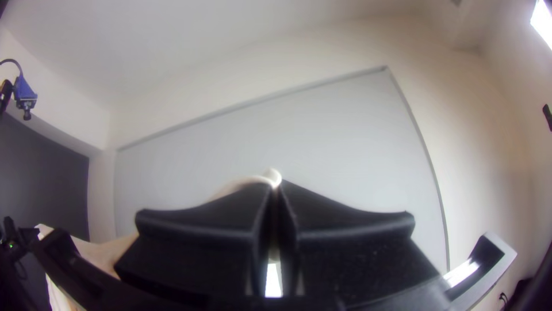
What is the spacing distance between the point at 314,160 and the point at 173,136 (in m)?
0.754

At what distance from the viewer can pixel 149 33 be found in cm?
83.5

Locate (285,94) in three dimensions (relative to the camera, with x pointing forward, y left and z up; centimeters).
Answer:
(93.1, -4.3, 18.1)

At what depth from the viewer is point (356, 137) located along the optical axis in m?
0.794

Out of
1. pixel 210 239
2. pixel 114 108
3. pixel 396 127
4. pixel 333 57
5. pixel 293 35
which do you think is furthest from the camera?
pixel 114 108

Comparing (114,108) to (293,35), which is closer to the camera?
(293,35)

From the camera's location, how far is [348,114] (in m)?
0.835

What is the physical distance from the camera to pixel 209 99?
1.002 meters

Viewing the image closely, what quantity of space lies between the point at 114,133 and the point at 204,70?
879 mm

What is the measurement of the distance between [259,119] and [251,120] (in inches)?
1.43

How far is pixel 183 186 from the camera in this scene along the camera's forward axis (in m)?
0.873

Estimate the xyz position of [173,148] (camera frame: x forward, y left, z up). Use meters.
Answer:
(0.961, 0.556, -0.090)

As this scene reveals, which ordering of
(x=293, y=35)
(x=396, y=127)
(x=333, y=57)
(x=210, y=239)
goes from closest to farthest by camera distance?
(x=210, y=239)
(x=396, y=127)
(x=333, y=57)
(x=293, y=35)

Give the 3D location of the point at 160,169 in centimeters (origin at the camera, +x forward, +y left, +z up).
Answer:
(93.4, 63.3, -20.4)

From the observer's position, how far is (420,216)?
617 millimetres

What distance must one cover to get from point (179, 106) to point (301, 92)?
26.91 inches

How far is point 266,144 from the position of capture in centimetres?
86.4

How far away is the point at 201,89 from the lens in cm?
104.1

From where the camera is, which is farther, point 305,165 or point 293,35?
point 293,35

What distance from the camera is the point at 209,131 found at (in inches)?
37.35

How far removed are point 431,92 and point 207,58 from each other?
129.8cm

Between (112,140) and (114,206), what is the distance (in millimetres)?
490

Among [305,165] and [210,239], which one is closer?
[210,239]
